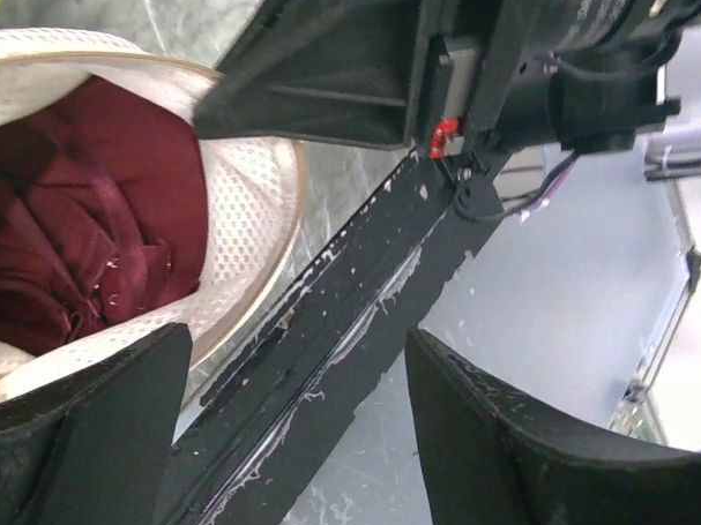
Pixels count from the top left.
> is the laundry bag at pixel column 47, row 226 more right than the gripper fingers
no
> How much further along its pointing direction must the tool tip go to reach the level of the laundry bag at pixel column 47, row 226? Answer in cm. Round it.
Close to 8 cm.
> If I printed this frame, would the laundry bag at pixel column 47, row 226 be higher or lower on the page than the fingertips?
In the frame, the laundry bag at pixel column 47, row 226 appears higher than the fingertips.
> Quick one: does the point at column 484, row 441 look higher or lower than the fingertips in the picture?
The point at column 484, row 441 is lower in the picture.
